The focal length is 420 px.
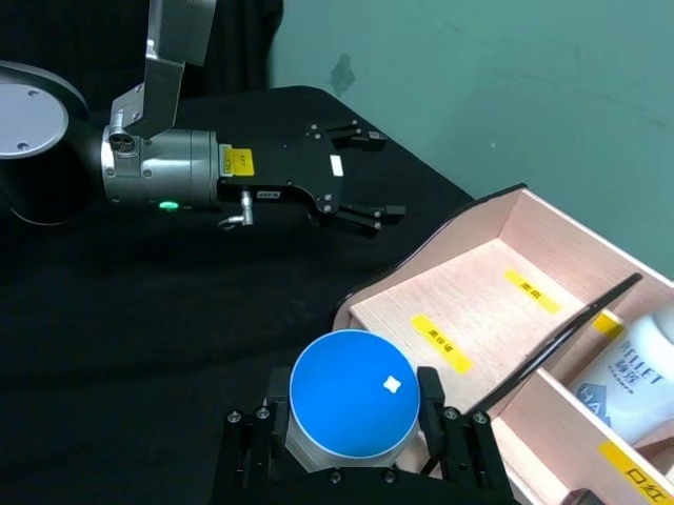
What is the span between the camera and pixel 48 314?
35.7cm

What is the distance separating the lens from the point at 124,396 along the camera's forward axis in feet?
1.025

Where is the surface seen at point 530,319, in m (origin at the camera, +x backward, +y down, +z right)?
(-0.311, 0.050, 0.147)

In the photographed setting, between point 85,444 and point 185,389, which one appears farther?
point 185,389

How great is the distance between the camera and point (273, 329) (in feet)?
1.225

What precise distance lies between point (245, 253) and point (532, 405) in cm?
30.2

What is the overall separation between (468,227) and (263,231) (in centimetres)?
23.4

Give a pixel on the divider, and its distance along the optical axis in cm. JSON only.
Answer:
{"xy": [559, 341], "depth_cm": 25.0}

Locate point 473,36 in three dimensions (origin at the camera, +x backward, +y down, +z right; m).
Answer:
(-0.513, -0.270, 0.173)

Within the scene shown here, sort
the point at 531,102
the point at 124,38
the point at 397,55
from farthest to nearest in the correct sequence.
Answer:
the point at 124,38 > the point at 397,55 > the point at 531,102

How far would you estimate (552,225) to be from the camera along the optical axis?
33.3 cm

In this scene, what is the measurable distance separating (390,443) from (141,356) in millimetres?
265

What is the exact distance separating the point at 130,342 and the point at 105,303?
52 mm

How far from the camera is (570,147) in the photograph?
0.459m

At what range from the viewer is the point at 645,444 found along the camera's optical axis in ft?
0.869

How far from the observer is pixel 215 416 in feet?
1.014

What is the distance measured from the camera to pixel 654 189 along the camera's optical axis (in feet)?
1.327

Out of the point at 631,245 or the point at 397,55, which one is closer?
the point at 631,245
